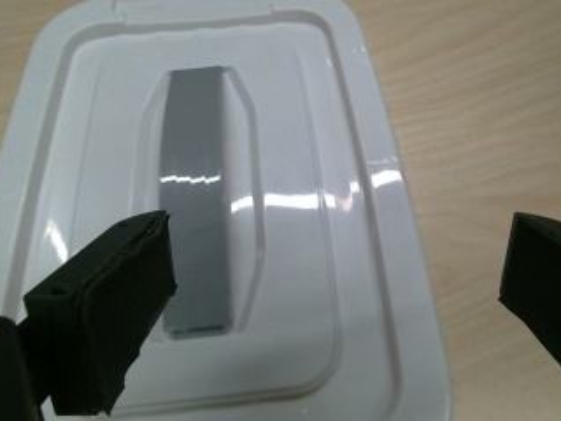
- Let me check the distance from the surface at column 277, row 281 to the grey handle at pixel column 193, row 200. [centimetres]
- approximately 4.6 cm
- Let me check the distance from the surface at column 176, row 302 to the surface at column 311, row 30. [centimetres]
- approximately 15.7 cm
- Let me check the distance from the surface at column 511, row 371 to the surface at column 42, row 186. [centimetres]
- approximately 20.6 cm
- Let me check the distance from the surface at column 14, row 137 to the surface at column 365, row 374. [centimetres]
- approximately 18.3 cm
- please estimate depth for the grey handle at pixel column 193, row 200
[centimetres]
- approximately 15.3 cm
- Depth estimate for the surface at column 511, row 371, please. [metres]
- approximately 0.135 m
